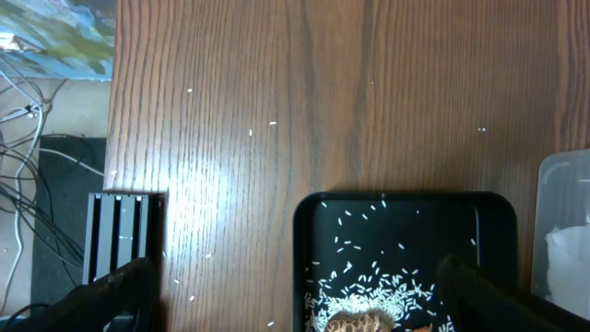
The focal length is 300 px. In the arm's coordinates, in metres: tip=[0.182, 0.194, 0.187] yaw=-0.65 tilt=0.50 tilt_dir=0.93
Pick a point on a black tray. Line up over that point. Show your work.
Black tray: pixel (429, 221)
Going straight down, the gripper lands at: (296, 214)
Gap right in the picture ≈ 0.127 m
Gap up in the picture ≈ -0.010 m
Picture right, in the arm's axes = (cos(yaw), sin(yaw)) = (cos(-0.65), sin(-0.65)) = (0.796, -0.605)
Picture up, in the arm's axes = (-sin(yaw), cos(yaw)) = (0.605, 0.796)
Move = gap right · picture right + gap up · picture up = 0.127 · (0.796, -0.605) + (-0.010) · (0.605, 0.796) = (0.095, -0.085) m
New position = tip + move = (0.182, 0.194) + (0.095, -0.085) = (0.277, 0.109) m
Distance to move = √(0.095² + (-0.085)²) = 0.127 m
Lined up before moving (within 0.02 m)? 0.127 ≥ 0.02, so no
